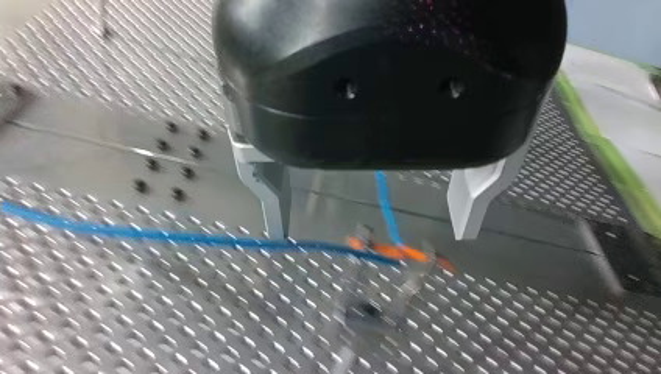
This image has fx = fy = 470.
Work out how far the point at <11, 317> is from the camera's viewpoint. I'd say 11.5 inches.
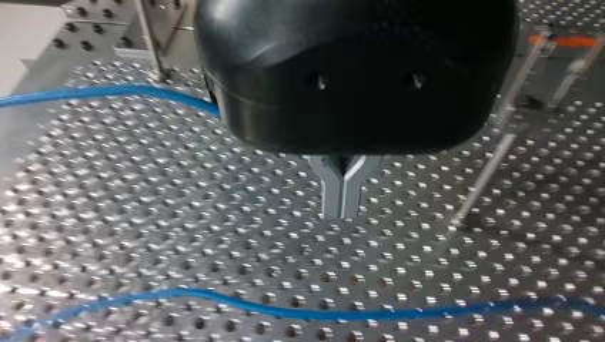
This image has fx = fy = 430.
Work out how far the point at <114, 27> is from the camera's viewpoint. I'd say 18.8 inches.
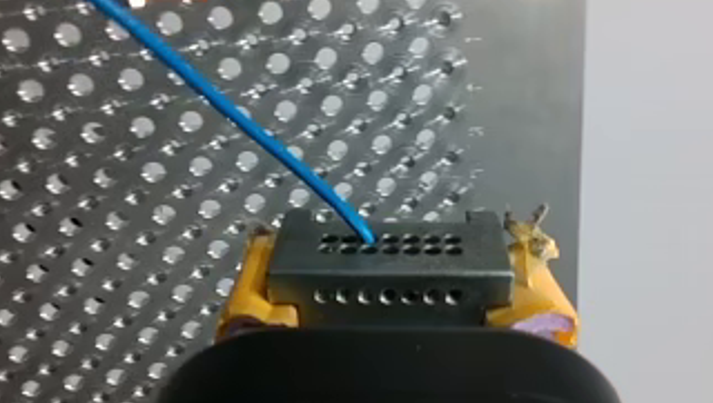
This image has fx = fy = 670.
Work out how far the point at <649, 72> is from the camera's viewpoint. I'd say 15.9 inches.
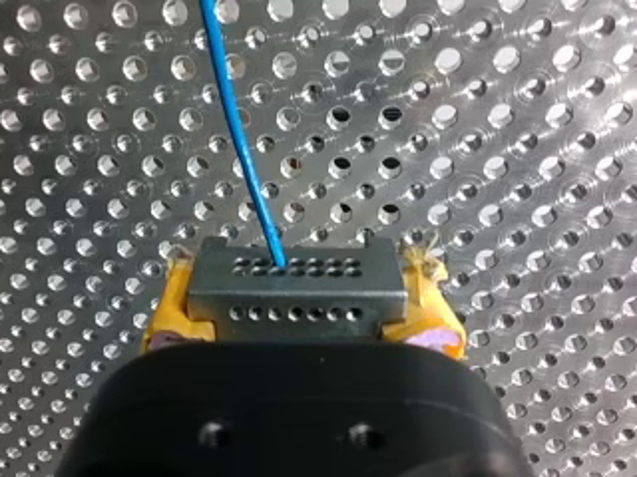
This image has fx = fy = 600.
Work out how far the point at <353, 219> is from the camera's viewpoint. I'd say 9.7 inches.
